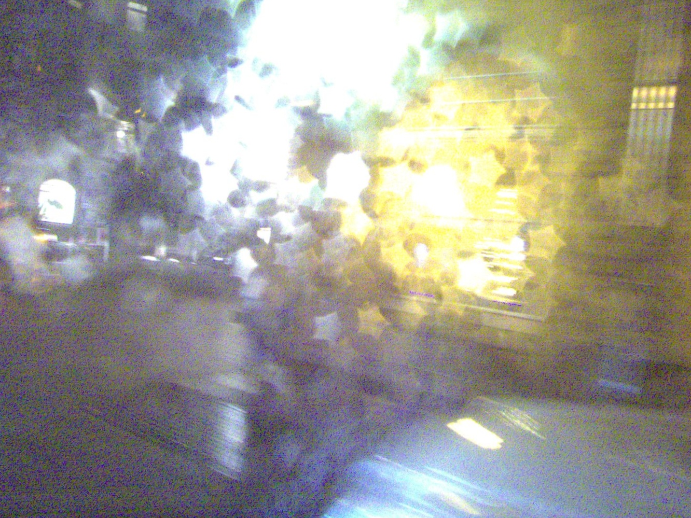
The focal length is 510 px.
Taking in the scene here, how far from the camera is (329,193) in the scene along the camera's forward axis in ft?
20.0

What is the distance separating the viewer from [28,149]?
27.8 meters

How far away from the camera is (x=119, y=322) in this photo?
7184mm

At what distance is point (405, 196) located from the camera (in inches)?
243

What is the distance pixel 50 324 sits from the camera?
21.7 ft

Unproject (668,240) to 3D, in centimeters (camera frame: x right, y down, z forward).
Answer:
(271, -15, 439)

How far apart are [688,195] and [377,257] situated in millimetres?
3012

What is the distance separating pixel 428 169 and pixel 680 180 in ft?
8.75

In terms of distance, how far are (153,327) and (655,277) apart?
602cm

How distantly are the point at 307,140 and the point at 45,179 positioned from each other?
27.8m

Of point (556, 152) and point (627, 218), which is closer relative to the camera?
point (627, 218)

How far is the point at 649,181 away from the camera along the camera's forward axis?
14.4 feet

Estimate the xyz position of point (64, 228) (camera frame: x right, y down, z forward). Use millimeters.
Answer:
(-16247, -1681, 29073)

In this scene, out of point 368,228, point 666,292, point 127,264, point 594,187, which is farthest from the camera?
point 127,264

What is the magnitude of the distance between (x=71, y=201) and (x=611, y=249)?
31.0m

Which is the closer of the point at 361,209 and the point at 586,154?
the point at 586,154

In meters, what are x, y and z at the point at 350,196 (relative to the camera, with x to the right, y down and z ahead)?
(0.05, -0.69, 5.95)

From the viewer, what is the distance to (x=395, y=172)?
609 cm

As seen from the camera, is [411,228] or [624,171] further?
[411,228]

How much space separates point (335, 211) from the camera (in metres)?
6.08

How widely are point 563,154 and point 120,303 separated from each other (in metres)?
7.53

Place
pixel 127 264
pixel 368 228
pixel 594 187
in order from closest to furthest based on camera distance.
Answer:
pixel 594 187 < pixel 368 228 < pixel 127 264

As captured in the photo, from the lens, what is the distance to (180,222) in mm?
32207
